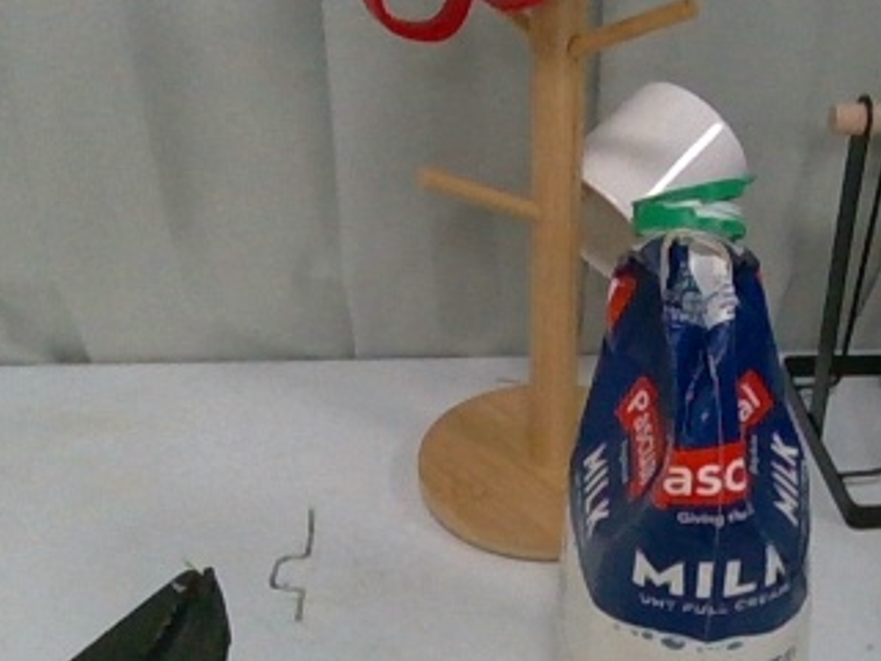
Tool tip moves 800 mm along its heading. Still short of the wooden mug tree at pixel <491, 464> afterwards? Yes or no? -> No
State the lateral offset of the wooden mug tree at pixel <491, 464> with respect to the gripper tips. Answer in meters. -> 0.039 m left
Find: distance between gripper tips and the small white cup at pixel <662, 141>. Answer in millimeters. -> About 381 mm
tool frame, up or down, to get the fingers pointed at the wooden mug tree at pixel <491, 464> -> Down
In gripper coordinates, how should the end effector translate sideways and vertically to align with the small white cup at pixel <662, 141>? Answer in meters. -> 0.037 m right; 0.087 m down
